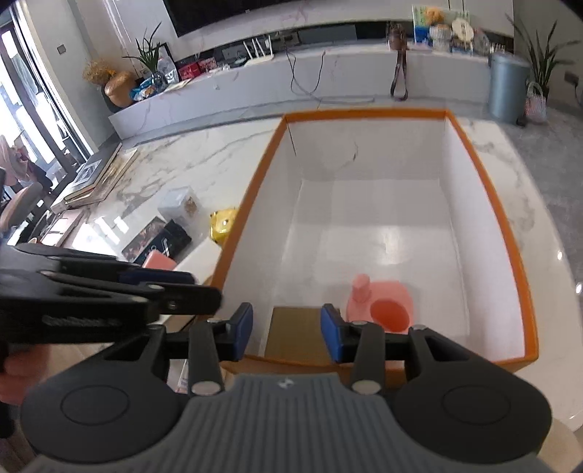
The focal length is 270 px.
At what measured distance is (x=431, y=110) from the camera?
0.267m

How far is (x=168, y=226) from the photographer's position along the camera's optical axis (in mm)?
364

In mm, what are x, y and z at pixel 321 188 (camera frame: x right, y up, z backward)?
(48, 78, -377)

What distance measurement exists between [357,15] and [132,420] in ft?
6.363

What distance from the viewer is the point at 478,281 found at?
0.202 m

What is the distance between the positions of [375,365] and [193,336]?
0.056 m

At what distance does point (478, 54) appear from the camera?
103.5 centimetres

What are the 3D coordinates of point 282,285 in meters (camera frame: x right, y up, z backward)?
(-0.004, -0.045, -0.295)

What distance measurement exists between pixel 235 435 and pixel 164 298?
91 millimetres

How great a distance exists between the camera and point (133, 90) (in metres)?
1.848

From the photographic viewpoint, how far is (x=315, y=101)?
154.6cm

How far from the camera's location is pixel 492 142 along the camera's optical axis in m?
0.378

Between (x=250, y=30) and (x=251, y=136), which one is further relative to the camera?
(x=250, y=30)

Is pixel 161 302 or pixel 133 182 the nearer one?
pixel 161 302

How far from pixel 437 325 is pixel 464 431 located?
0.221 m

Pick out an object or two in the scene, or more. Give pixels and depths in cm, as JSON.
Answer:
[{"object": "box", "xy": [492, 204], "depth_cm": 17.2}, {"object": "long low white shelf", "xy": [328, 69], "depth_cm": 138.4}]

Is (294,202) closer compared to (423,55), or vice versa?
(294,202)

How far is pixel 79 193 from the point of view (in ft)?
1.840
